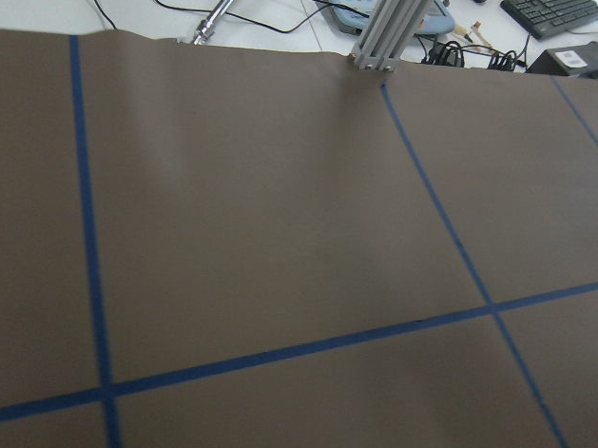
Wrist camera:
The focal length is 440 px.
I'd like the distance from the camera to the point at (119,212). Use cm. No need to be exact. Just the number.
42

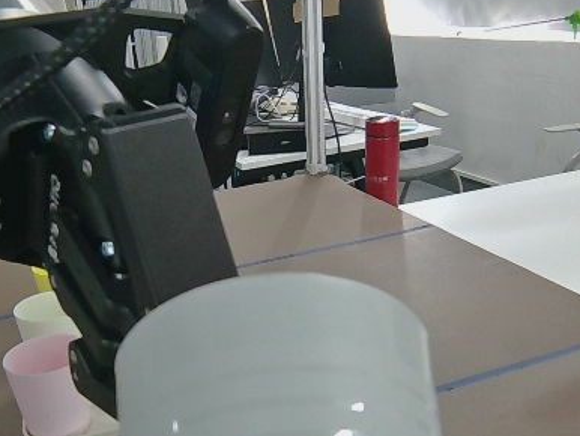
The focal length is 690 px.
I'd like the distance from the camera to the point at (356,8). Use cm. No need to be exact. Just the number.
209

